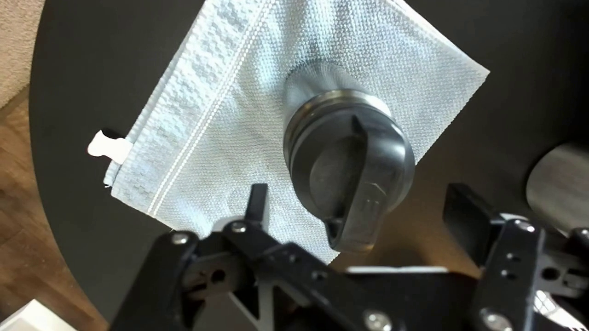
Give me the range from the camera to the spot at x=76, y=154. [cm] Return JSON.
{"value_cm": 44.8}

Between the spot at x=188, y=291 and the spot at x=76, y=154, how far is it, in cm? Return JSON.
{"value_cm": 42.8}

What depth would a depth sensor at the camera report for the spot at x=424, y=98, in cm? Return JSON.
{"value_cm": 41.9}

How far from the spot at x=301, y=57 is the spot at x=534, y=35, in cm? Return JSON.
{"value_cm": 27.7}

